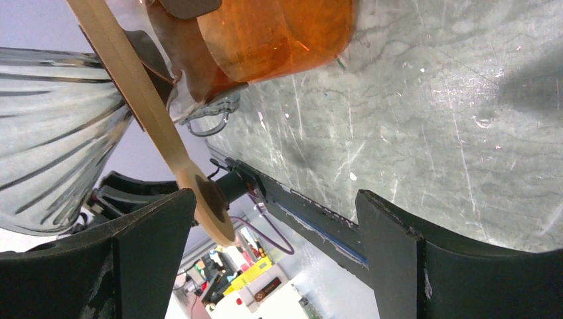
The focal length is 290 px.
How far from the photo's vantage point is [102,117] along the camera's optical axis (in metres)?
0.144

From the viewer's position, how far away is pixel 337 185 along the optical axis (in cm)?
32.2

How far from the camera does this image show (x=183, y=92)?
0.147m

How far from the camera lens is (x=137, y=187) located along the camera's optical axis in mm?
371

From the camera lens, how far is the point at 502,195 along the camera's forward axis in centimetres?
16.2

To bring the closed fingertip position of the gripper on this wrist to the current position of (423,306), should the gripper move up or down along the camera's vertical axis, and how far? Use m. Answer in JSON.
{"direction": "down", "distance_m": 0.021}

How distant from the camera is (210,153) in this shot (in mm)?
935

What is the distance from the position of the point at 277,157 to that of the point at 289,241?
0.918 ft

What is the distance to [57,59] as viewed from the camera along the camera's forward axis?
0.136 metres

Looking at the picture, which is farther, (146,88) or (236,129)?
(236,129)

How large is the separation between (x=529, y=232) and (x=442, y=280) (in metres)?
0.136

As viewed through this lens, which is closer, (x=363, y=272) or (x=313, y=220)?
(x=363, y=272)

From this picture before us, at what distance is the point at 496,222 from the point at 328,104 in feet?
0.491

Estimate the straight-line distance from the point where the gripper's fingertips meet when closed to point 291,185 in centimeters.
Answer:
30.3

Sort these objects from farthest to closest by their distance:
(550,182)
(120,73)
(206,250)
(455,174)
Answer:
1. (206,250)
2. (455,174)
3. (550,182)
4. (120,73)

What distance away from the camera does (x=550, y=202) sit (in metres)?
0.142

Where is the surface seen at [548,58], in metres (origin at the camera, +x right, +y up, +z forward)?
(0.105, 0.040, 0.114)

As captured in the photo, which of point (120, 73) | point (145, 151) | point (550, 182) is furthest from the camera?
point (145, 151)

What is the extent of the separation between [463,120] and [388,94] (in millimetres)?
51

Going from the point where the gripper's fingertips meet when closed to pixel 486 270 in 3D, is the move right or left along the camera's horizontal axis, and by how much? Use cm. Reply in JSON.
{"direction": "right", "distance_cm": 4.3}

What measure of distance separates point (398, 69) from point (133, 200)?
0.297 metres

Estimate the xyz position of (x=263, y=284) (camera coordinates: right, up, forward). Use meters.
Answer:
(-0.074, -0.411, 0.938)

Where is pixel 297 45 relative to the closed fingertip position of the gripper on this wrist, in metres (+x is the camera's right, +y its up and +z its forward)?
(0.012, 0.086, 0.022)

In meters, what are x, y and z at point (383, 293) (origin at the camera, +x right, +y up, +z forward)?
(0.036, -0.051, 0.108)

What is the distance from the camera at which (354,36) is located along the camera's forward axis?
0.191m

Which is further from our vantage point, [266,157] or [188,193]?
[266,157]

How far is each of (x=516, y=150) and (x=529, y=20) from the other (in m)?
0.061
